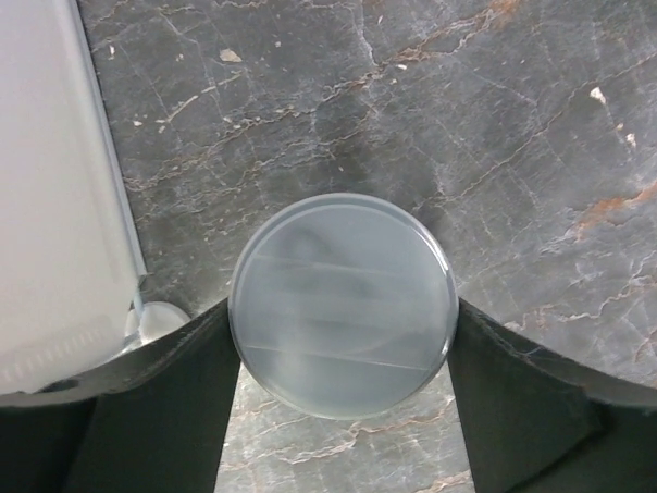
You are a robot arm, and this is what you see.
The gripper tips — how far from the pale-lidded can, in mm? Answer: 26 millimetres
